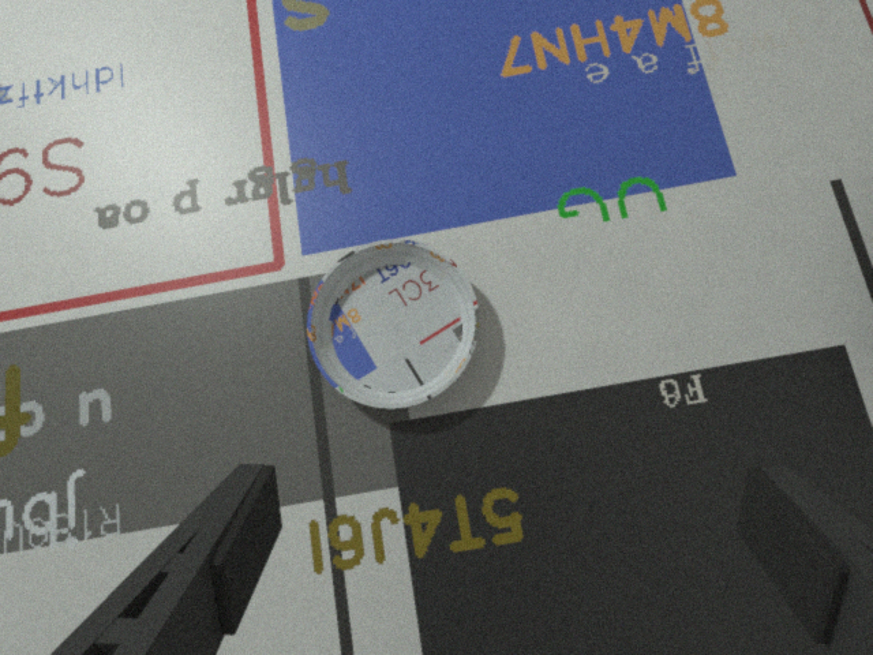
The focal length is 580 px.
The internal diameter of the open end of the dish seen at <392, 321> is 50 mm.
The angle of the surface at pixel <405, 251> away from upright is 31°.
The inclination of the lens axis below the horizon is 77°.
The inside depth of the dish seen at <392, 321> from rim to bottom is 7 mm.
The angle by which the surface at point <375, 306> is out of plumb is 90°.
